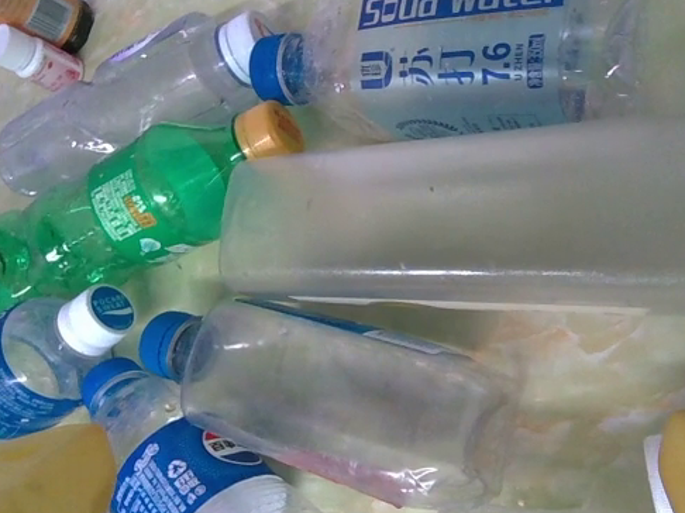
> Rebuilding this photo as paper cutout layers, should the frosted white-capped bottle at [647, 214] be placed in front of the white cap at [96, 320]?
yes
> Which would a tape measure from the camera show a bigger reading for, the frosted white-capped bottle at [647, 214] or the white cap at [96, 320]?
the white cap
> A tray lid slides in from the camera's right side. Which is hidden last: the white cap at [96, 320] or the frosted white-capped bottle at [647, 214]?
the white cap
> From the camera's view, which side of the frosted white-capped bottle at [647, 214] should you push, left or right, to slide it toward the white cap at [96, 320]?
right
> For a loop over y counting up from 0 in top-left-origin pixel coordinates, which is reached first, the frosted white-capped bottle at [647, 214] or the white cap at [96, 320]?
the frosted white-capped bottle
